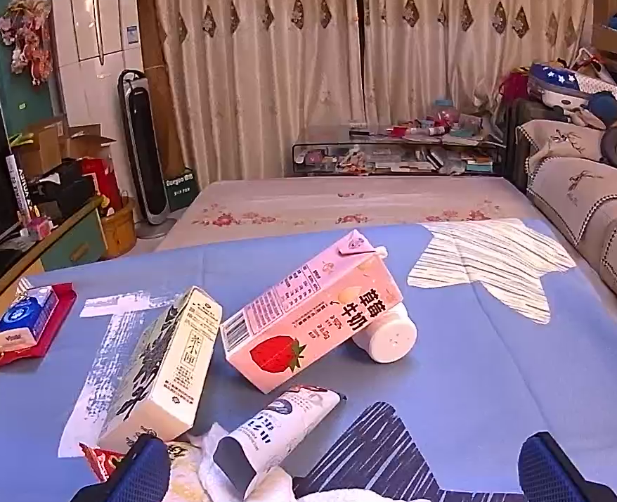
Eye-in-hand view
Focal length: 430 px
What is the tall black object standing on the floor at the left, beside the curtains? A tower fan or heater
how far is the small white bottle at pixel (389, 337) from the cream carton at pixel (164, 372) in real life It's about 15.7cm.
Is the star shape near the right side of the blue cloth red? No, that star shape is cream-white.
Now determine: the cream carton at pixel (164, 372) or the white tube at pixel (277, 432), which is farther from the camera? The cream carton.
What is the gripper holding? The gripper doesn't appear to be holding anything; its two fingers are wide apart.
